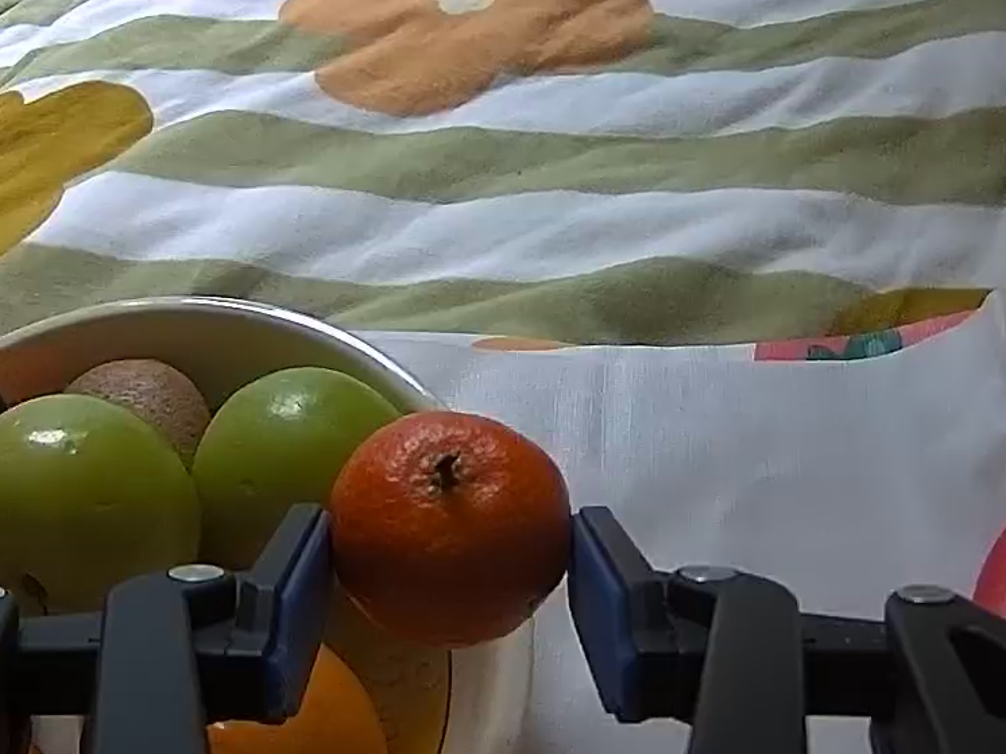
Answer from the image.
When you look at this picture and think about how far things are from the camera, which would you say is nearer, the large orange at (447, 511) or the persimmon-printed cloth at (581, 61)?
the large orange
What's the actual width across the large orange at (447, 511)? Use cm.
around 3.2 cm
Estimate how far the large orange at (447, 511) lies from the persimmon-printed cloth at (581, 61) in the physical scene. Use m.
around 0.613 m
